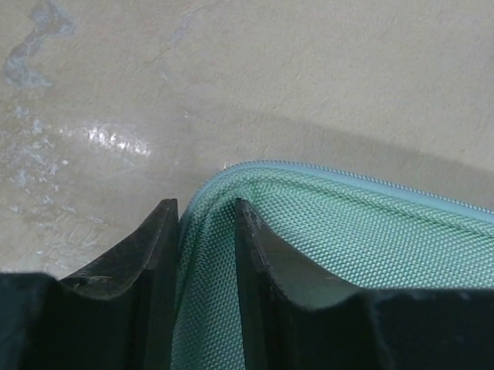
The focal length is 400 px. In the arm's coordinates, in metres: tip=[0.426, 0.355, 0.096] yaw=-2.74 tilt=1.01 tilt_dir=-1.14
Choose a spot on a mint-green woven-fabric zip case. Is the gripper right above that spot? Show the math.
Mint-green woven-fabric zip case: at (382, 235)
Going straight down, the gripper lands at: (208, 209)
Error right in the picture ≈ 0.070 m
Error up in the picture ≈ -0.010 m
Picture right, in the arm's axes = (cos(yaw), sin(yaw)) = (cos(-2.74), sin(-2.74)) = (-0.920, -0.391)
Picture up, in the arm's axes = (-sin(yaw), cos(yaw)) = (0.391, -0.920)
Move = error right · picture right + error up · picture up = 0.070 · (-0.920, -0.391) + (-0.010) · (0.391, -0.920) = (-0.068, -0.018) m
Target = tip + move = (0.426, 0.355) + (-0.068, -0.018) = (0.358, 0.337) m
Length of the move = √((-0.068)² + (-0.018)²) = 0.070 m
Lined up (within 0.02 m)? 0.070 ≥ 0.02, so no
